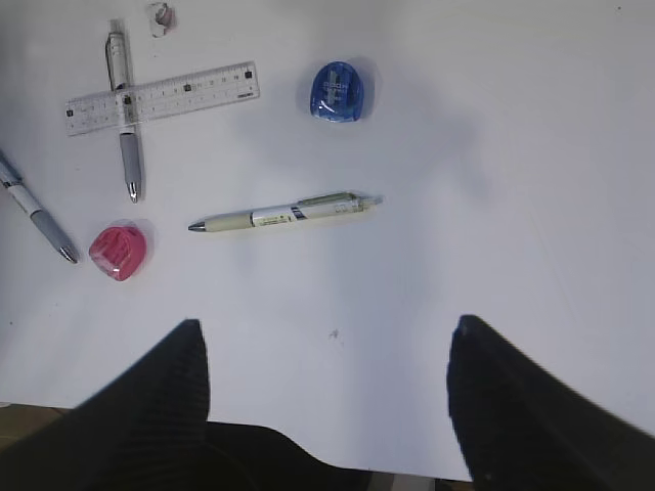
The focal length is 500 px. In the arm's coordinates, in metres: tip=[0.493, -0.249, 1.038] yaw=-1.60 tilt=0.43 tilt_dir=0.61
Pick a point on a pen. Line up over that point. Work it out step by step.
Pen: at (340, 204)
Spot straight below the gripper: (407, 232)
Gap right in the image ≈ -0.048 m
Gap up in the image ≈ 0.021 m
Image right, in the arm's axes = (cos(yaw), sin(yaw)) = (cos(-1.60), sin(-1.60)) = (-0.029, -1.000)
Image up, in the arm's axes = (-sin(yaw), cos(yaw)) = (1.000, -0.029)
Move = gap right × image right + gap up × image up = -0.048 × (-0.029, -1.000) + 0.021 × (1.000, -0.029) = (0.022, 0.047) m
Goal = tip + move = (0.493, -0.249) + (0.022, 0.047) = (0.515, -0.202) m
Distance to move = √(0.022² + 0.047²) = 0.052 m
Lined up before the move (within 0.02 m)? 0.052 ≥ 0.02, so no
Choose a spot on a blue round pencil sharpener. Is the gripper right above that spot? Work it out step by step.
Blue round pencil sharpener: at (338, 89)
Spot straight below the gripper: (407, 232)
Gap right in the image ≈ -0.048 m
Gap up in the image ≈ 0.102 m
Image right, in the arm's axes = (cos(yaw), sin(yaw)) = (cos(-1.60), sin(-1.60)) = (-0.029, -1.000)
Image up, in the arm's axes = (-sin(yaw), cos(yaw)) = (1.000, -0.029)
Move = gap right × image right + gap up × image up = -0.048 × (-0.029, -1.000) + 0.102 × (1.000, -0.029) = (0.103, 0.045) m
Goal = tip + move = (0.493, -0.249) + (0.103, 0.045) = (0.596, -0.204) m
Distance to move = √(0.103² + 0.045²) = 0.112 m
Lined up (within 0.02 m)? 0.112 ≥ 0.02, so no
